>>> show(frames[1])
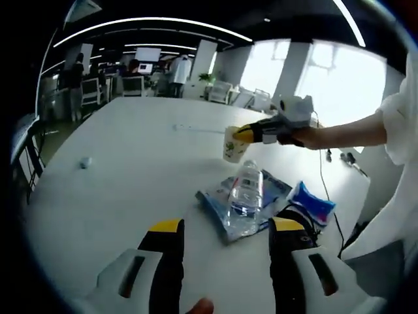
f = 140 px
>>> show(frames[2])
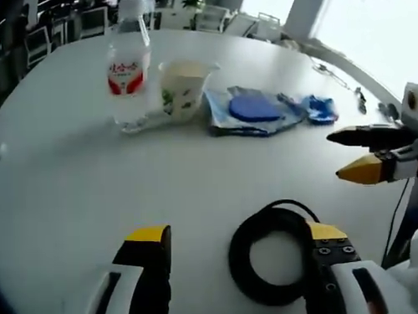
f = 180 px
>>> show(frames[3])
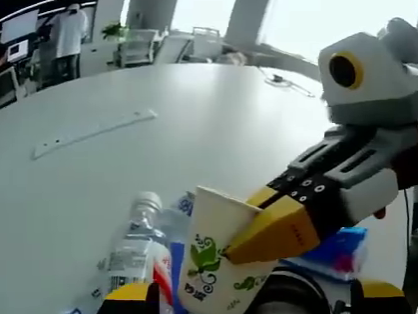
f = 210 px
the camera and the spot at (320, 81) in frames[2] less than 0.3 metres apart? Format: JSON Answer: {"answer": false}
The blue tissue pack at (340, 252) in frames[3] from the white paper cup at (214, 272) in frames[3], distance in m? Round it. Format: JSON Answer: {"answer_m": 0.19}
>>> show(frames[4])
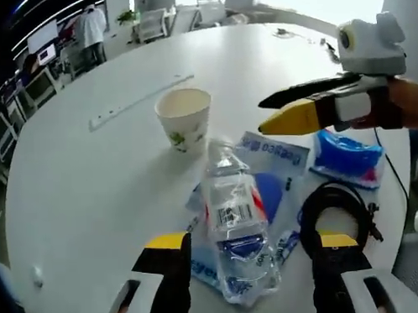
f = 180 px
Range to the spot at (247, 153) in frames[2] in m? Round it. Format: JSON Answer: {"answer_m": 0.25}
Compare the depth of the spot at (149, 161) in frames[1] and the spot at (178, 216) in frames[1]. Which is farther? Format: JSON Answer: {"answer": "spot at (149, 161) in frames[1]"}
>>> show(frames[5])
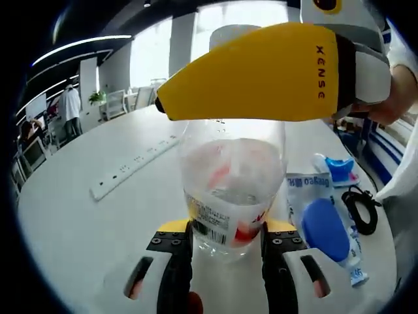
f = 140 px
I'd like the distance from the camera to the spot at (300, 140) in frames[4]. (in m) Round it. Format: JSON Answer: {"answer_m": 0.27}
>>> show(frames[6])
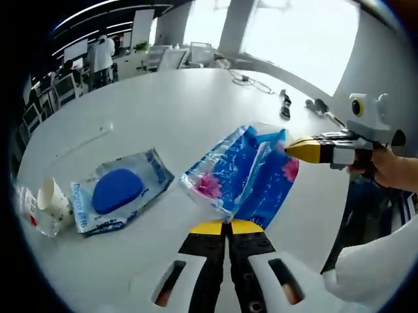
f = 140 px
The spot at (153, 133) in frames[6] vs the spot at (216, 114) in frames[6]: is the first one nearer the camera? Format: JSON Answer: {"answer": true}
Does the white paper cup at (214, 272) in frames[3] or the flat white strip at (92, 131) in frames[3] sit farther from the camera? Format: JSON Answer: {"answer": "flat white strip"}
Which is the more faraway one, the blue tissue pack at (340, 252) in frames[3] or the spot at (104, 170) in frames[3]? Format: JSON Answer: {"answer": "spot at (104, 170) in frames[3]"}
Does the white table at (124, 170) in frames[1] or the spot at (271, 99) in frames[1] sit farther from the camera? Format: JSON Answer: {"answer": "spot at (271, 99) in frames[1]"}
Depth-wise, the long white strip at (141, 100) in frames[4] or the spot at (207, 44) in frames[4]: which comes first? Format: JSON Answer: {"answer": "long white strip at (141, 100) in frames[4]"}
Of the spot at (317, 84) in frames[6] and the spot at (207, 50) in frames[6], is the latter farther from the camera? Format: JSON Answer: {"answer": true}
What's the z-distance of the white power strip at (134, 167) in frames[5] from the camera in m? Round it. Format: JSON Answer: {"answer_m": 0.24}
